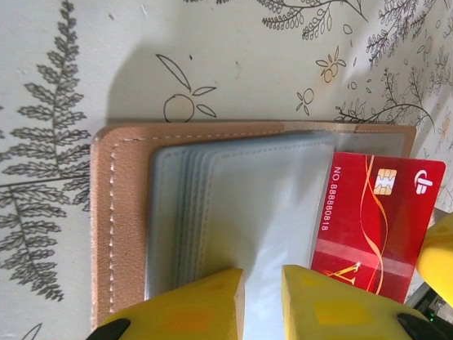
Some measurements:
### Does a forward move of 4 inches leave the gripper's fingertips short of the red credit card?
Nope

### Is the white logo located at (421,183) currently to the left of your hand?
Nope

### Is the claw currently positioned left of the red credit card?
Yep

